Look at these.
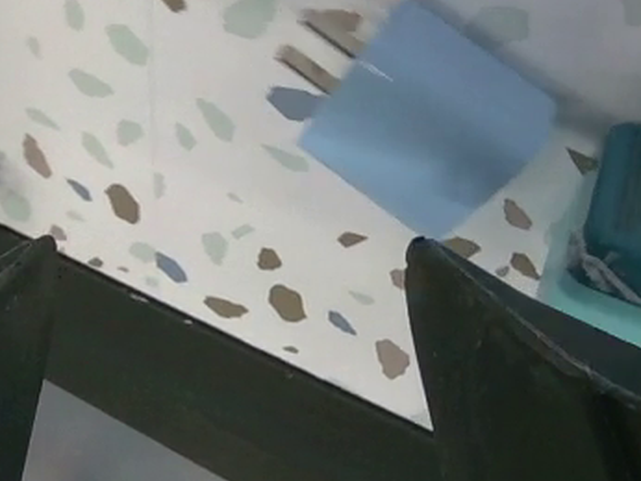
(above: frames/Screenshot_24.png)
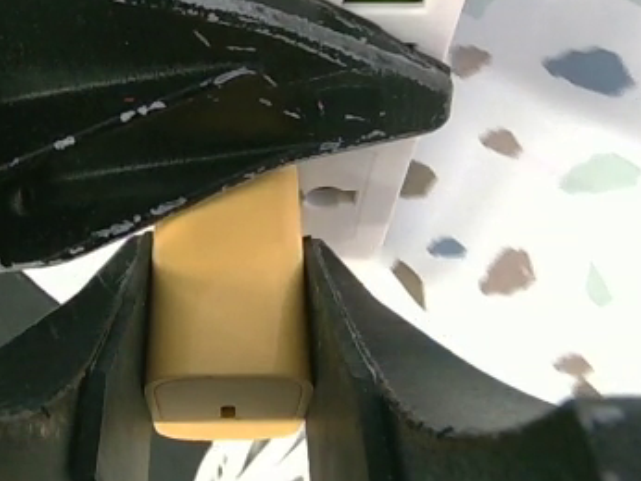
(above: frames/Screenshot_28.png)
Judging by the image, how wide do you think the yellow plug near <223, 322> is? About 2.5cm
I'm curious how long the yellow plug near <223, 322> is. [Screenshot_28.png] About 4.3cm
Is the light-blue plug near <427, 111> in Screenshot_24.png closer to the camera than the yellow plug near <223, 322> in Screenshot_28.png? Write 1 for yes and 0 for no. 0
